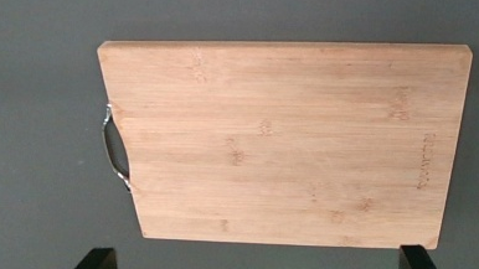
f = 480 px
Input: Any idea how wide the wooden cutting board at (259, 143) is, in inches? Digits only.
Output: 12.8
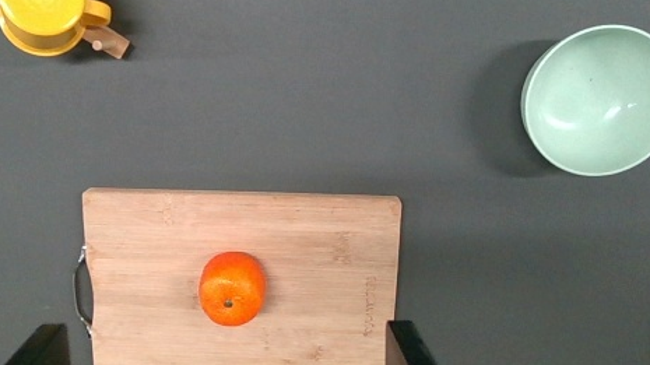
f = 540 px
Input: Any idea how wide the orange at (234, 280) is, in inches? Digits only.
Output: 2.5
